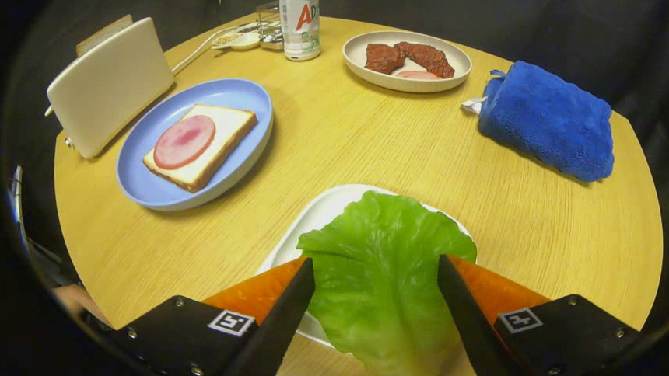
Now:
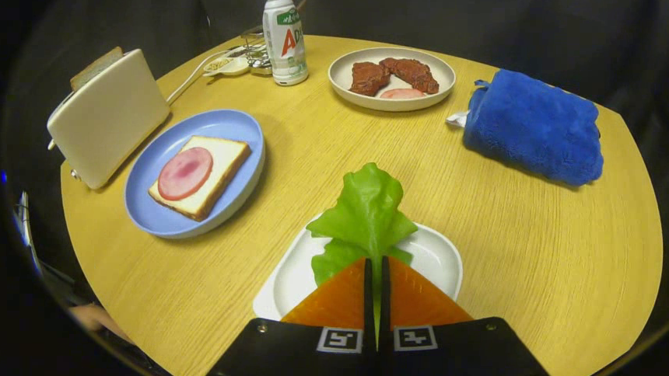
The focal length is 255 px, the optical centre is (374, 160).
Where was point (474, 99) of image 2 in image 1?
[490, 87]
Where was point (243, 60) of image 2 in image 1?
[254, 36]
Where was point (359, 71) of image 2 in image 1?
[373, 52]
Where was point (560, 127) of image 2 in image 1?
[576, 120]
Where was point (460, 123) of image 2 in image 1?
[474, 109]
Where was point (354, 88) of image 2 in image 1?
[369, 66]
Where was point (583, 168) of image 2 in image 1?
[596, 163]
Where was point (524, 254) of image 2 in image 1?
[537, 245]
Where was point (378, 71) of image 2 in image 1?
[393, 52]
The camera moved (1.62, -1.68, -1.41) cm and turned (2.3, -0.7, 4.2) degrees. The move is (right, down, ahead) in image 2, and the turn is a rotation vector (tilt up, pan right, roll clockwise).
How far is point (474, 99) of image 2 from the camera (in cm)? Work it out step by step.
Match in image 1: (490, 87)
Lens distortion: too large to triangulate
Depth ≈ 35.1 cm
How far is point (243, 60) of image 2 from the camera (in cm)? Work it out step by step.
Match in image 1: (254, 36)
Lens distortion: too large to triangulate
Depth ≈ 48.0 cm
